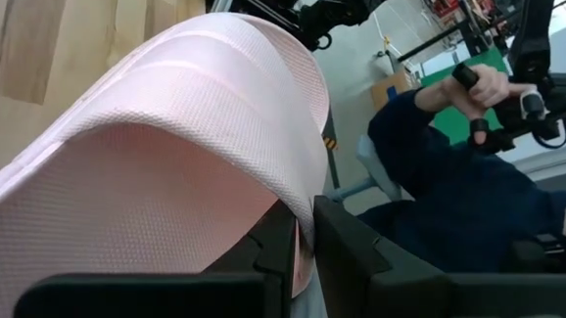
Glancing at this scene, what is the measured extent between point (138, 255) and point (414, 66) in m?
4.410

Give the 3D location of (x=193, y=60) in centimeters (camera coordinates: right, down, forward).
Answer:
(-2.9, -3.2, 10.1)

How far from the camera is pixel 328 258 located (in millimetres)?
83

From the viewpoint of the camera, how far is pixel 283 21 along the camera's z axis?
0.649m

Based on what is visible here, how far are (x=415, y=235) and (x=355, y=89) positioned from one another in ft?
7.907

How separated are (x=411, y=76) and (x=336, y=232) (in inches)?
139.83

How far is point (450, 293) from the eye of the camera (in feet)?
0.119

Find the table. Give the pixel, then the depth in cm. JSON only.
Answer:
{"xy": [72, 36], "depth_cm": 34.3}

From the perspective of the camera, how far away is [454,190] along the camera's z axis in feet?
2.656

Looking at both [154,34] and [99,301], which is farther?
[154,34]

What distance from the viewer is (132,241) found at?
5.34 inches

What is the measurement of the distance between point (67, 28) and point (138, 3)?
11.5cm

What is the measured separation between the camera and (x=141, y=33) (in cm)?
40.9

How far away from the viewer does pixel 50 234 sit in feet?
0.368

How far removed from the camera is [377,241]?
2.82 inches

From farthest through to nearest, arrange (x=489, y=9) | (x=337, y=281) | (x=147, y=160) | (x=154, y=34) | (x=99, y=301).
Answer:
(x=489, y=9)
(x=154, y=34)
(x=147, y=160)
(x=337, y=281)
(x=99, y=301)

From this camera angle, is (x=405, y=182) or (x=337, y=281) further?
(x=405, y=182)

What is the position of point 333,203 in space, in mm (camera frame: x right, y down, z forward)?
(16, 14, 99)
